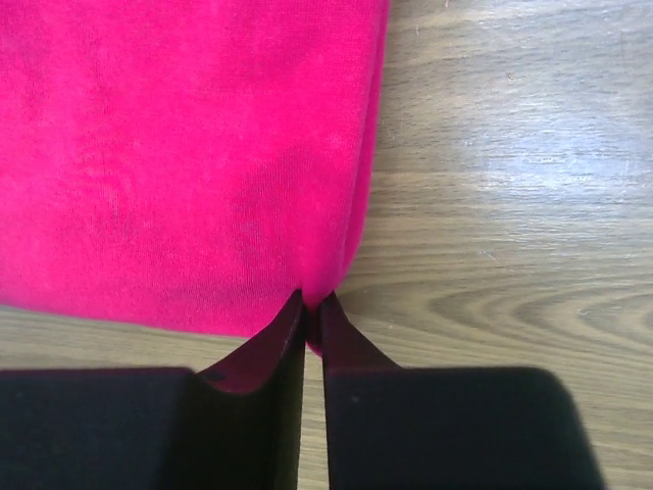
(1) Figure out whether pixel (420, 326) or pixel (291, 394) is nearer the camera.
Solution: pixel (291, 394)
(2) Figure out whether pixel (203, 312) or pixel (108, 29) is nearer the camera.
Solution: pixel (108, 29)
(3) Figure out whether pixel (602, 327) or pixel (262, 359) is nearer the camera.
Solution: pixel (262, 359)
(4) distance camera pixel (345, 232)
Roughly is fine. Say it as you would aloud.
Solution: five inches
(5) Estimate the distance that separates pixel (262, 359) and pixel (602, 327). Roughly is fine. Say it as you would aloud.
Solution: five inches
